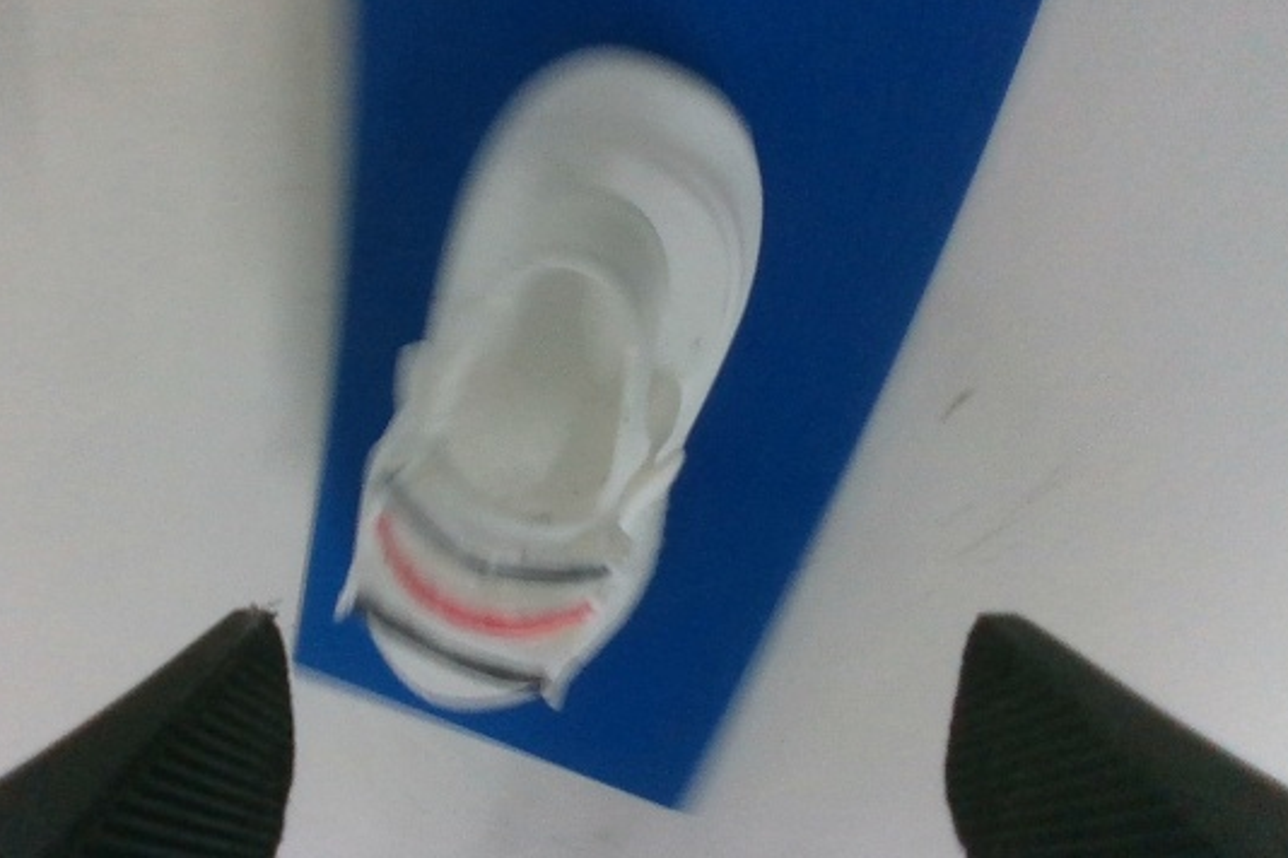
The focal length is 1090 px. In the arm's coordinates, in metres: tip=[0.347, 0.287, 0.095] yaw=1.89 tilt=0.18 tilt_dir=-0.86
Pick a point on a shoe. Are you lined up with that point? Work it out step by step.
Shoe: at (565, 403)
Spot straight below the gripper: (658, 442)
Error right in the image ≈ -0.016 m
Error up in the image ≈ 0.006 m
Image right, in the arm's axes = (cos(yaw), sin(yaw)) = (cos(1.89), sin(1.89)) = (-0.314, 0.949)
Image up, in the arm's axes = (-sin(yaw), cos(yaw)) = (-0.949, -0.314)
Move = error right × image right + error up × image up = -0.016 × (-0.314, 0.949) + 0.006 × (-0.949, -0.314) = (-0.001, -0.017) m
New position = tip + move = (0.347, 0.287) + (-0.001, -0.017) = (0.346, 0.270) m
Distance to move = √((-0.001)² + (-0.017)²) = 0.017 m
Lined up (within 0.02 m)? 0.017 < 0.02, so yes
